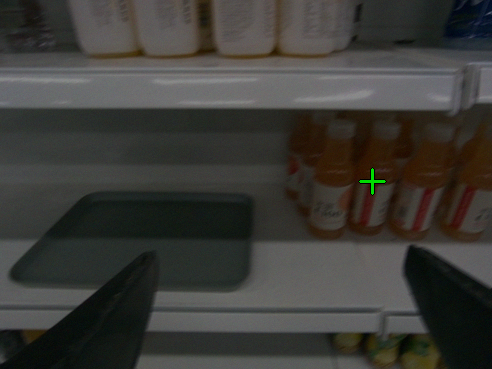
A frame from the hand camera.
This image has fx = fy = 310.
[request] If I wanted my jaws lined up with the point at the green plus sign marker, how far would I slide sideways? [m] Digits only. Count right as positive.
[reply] +0.177
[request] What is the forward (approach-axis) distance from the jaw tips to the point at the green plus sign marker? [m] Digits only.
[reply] 0.358
